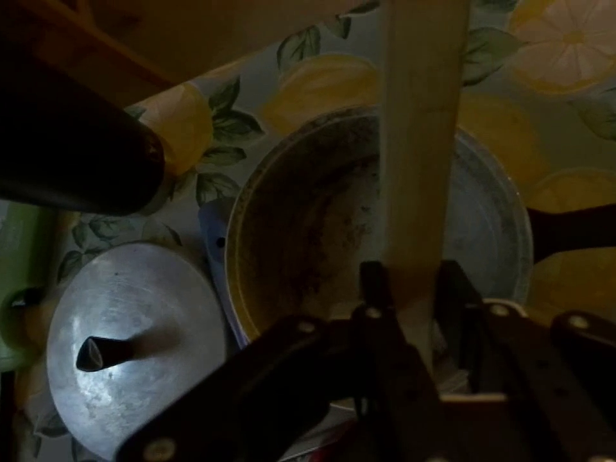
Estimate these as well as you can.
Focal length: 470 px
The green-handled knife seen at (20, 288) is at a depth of 390 millimetres.
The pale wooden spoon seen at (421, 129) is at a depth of 129 millimetres.
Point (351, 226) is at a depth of 313 millimetres.
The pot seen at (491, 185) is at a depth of 245 millimetres.
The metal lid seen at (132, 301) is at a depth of 341 millimetres.
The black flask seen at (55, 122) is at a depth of 274 millimetres.
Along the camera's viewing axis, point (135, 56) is 1166 millimetres out.
